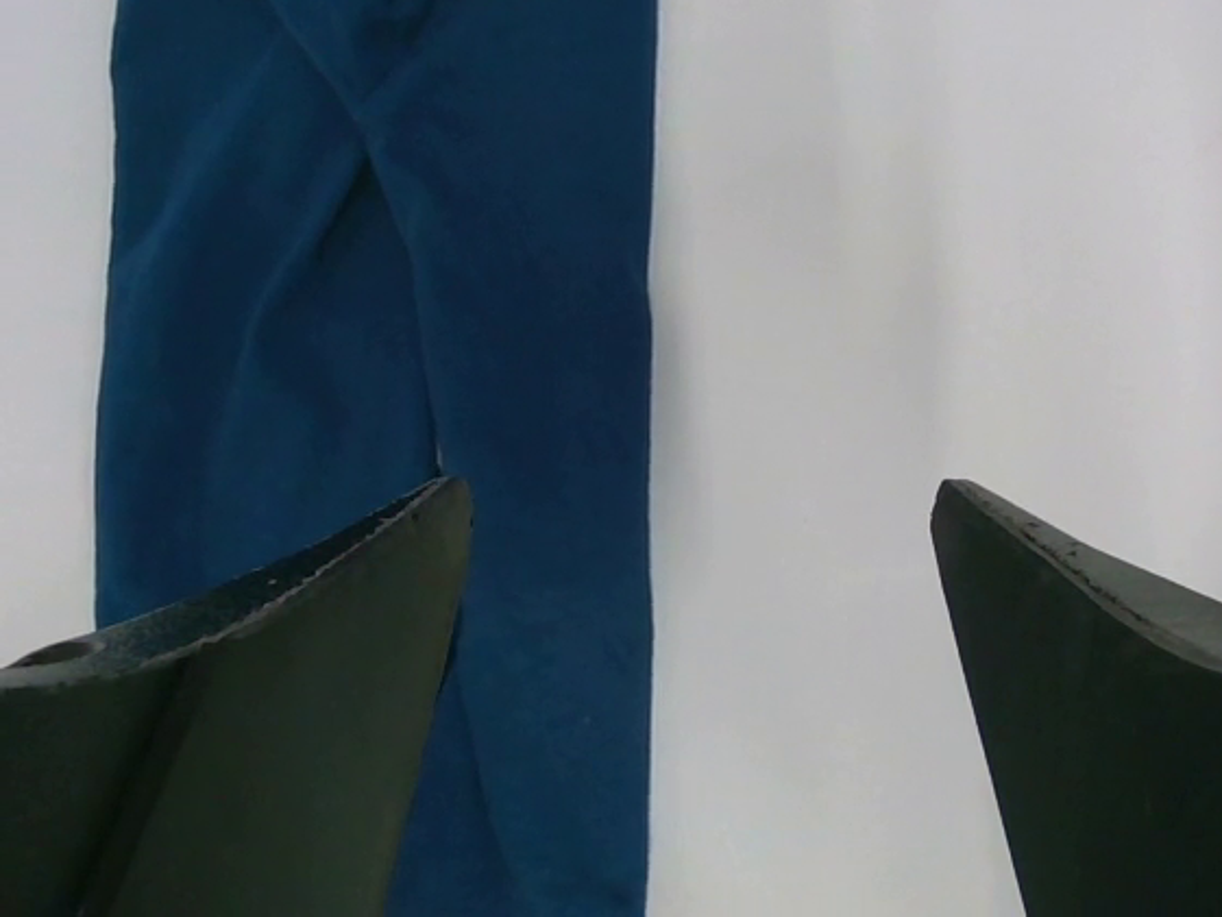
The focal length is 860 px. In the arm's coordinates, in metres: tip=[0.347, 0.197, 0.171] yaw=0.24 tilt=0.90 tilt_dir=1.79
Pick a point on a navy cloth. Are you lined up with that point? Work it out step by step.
Navy cloth: pixel (384, 72)
Spot straight below the gripper: (685, 444)
Error right in the image ≈ -0.096 m
Error up in the image ≈ 0.122 m
Image right, in the arm's axes = (cos(yaw), sin(yaw)) = (cos(0.24), sin(0.24)) = (0.971, 0.238)
Image up, in the arm's axes = (-sin(yaw), cos(yaw)) = (-0.238, 0.971)
Move = error right * image right + error up * image up = -0.096 * (0.971, 0.238) + 0.122 * (-0.238, 0.971) = (-0.122, 0.096) m
Target = tip + move = (0.347, 0.197) + (-0.122, 0.096) = (0.225, 0.293) m
Distance to move = sqrt((-0.122)^2 + 0.096^2) = 0.155 m
Lined up (within 0.02 m)? 0.155 >= 0.02, so no
